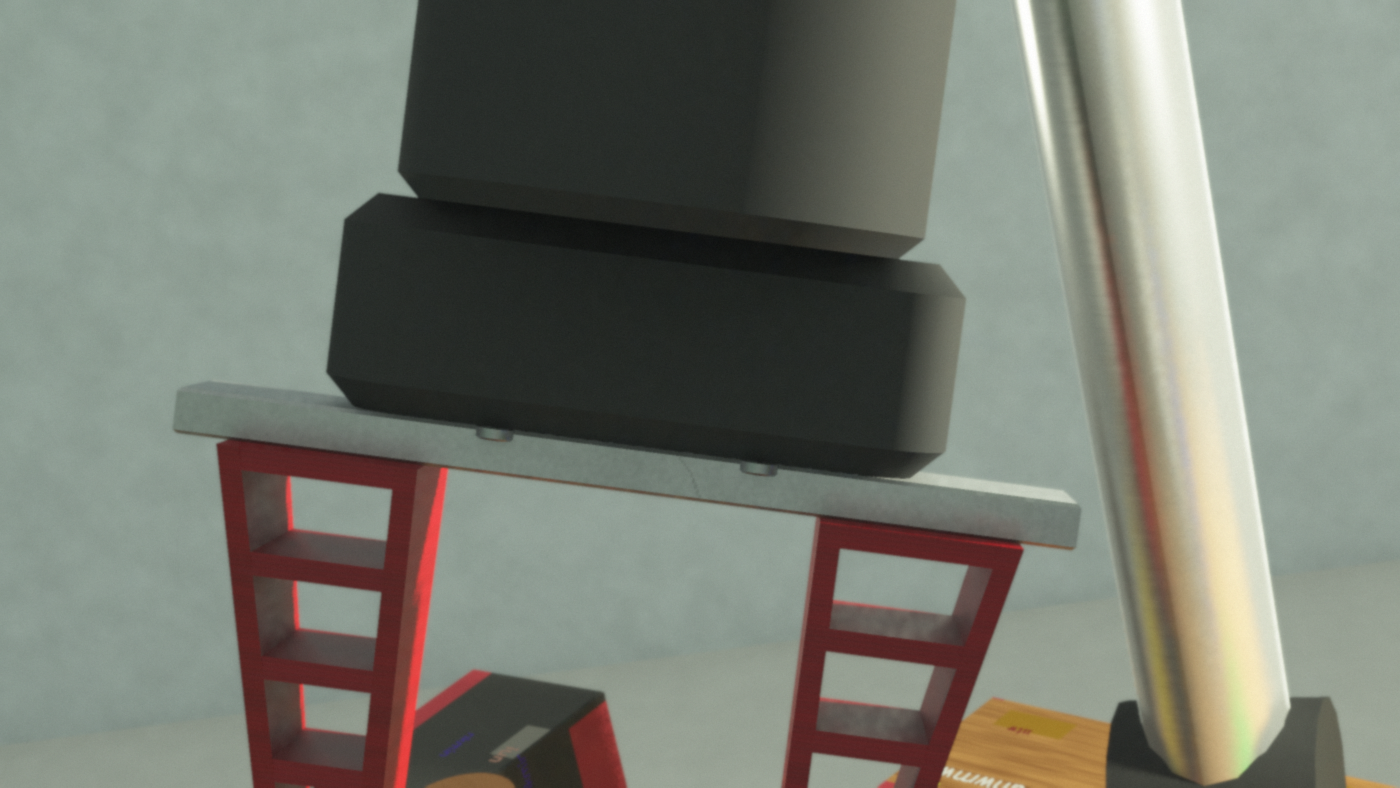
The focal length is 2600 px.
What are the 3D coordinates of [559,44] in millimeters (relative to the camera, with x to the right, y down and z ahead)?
(-17, -41, 307)

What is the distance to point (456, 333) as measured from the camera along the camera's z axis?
0.33m

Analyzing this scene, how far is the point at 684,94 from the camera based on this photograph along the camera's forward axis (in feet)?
1.00

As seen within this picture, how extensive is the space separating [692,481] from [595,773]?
0.64m

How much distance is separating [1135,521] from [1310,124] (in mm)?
2273

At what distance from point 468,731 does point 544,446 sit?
2.083ft

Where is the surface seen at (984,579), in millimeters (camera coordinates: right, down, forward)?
(36, 24, 330)

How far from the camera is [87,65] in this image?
305.9 centimetres

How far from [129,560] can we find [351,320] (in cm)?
305.1

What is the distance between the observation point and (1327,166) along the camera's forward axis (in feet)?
9.63

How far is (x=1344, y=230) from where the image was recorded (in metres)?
2.96

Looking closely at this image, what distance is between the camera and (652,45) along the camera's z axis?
304 mm

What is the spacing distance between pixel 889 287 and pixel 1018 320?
274.1cm

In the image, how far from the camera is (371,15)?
3.00 meters

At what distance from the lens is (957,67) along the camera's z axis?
9.649 feet

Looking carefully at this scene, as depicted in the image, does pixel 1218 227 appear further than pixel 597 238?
Yes

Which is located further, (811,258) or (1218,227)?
(1218,227)

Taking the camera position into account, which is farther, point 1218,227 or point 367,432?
point 1218,227

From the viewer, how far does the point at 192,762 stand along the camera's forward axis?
3259mm

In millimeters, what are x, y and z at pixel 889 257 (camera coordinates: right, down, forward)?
(24, -17, 329)

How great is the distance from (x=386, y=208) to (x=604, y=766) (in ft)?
2.14
